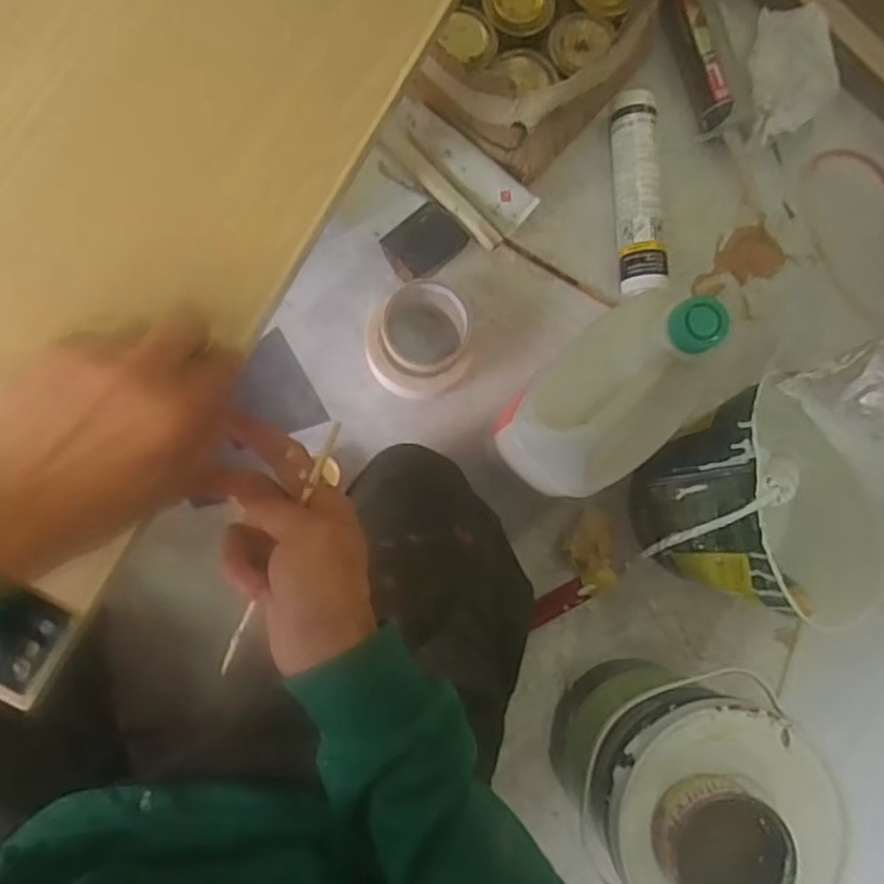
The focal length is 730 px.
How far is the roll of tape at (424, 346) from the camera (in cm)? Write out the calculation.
Endpoints: (417, 280), (417, 399)
Physical span: about 11.7 cm
Span in pixels = 399 - 280 = 119 px
Depth = focal length * physical span / span in pixels = 730 * 11.7 / 119 = 71.8 cm
